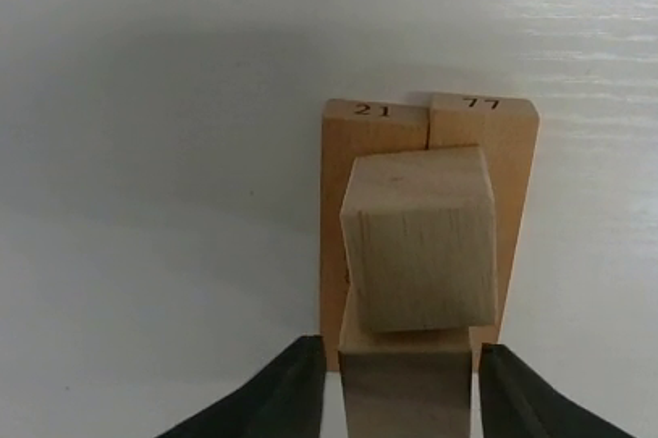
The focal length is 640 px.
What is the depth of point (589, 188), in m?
0.165
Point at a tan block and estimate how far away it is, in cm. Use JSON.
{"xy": [403, 379], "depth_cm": 14.0}
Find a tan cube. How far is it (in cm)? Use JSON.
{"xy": [417, 214], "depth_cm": 12.1}
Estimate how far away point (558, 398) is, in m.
0.105
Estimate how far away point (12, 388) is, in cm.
20.5
